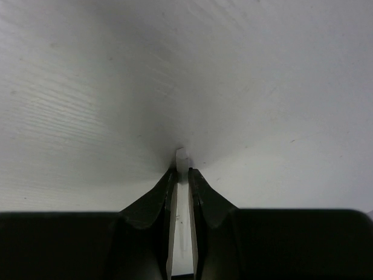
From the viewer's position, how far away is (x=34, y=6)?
0.06 metres

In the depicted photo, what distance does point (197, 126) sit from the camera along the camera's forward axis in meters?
0.12

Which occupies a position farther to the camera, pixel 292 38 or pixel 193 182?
pixel 193 182

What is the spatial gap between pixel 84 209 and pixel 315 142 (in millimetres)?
163

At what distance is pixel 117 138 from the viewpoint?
0.11 meters

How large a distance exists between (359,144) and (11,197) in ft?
0.80

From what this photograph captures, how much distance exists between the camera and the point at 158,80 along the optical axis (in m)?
0.09

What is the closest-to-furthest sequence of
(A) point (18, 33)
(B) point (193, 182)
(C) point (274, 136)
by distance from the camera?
(A) point (18, 33)
(B) point (193, 182)
(C) point (274, 136)

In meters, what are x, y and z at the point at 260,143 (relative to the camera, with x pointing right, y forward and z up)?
(0.046, 0.149, -0.002)

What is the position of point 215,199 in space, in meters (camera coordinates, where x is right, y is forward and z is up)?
(0.011, 0.092, -0.023)

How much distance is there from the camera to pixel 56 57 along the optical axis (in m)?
0.07

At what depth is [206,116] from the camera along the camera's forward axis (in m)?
0.12

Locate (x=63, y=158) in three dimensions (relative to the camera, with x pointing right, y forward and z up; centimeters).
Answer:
(-5.7, 10.9, -0.8)

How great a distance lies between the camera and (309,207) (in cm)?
29.1

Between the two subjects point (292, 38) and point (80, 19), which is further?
point (292, 38)

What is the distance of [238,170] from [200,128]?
60mm

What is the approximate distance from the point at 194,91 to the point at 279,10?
0.04m

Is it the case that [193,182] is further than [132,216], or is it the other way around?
[193,182]

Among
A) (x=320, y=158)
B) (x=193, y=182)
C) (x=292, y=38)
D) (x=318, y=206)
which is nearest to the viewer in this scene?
(x=292, y=38)

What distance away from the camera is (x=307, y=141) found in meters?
0.17

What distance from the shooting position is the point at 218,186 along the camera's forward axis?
0.18 m

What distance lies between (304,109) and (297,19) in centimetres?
5.9

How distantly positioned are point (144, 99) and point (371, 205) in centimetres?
44.3
